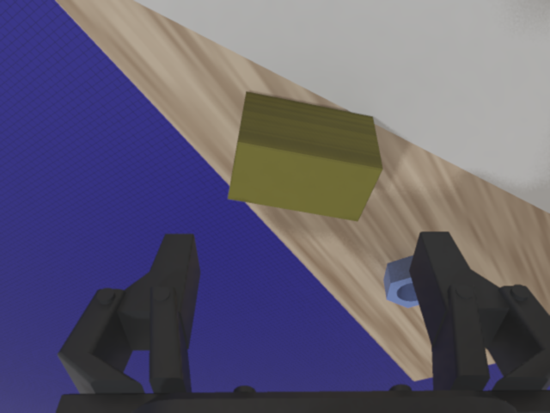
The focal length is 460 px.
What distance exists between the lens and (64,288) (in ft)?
4.389

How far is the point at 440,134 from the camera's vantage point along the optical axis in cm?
19.0

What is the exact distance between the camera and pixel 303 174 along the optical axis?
0.537 ft

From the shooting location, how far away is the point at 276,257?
119.9 centimetres

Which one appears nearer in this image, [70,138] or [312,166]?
[312,166]

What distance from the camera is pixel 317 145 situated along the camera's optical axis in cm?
16.3

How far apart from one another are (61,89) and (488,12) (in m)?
0.878

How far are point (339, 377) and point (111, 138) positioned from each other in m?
1.168

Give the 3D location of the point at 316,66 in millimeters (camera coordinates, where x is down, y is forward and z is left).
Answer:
(-52, 171, -15)

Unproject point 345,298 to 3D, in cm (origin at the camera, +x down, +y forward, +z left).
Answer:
(5.5, 27.6, -4.2)

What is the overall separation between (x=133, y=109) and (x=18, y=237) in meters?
0.544

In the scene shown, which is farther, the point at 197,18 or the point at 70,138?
the point at 70,138

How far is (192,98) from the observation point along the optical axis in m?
0.185

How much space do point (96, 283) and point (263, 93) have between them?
126.4 centimetres

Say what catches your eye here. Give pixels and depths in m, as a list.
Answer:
- nut [397,279]: 0.241 m
- block [304,157]: 0.159 m

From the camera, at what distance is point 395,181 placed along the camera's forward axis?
21.1 cm

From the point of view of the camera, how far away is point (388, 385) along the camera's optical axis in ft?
5.499

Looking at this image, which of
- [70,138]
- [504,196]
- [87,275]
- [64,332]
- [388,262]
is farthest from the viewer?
[64,332]
